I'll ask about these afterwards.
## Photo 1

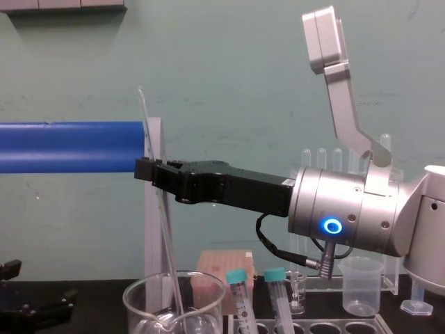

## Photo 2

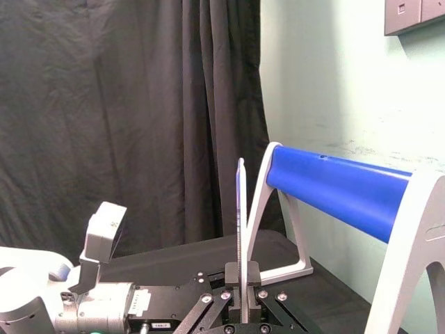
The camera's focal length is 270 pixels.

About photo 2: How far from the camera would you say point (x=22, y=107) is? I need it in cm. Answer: 112.6
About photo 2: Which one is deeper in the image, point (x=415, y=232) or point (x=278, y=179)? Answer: point (x=278, y=179)
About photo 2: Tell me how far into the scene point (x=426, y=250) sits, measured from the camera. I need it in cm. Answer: 23.1
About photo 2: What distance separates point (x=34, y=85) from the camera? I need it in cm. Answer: 110.9
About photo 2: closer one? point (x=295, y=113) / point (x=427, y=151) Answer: point (x=427, y=151)
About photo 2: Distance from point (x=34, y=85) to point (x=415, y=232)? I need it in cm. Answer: 134.7
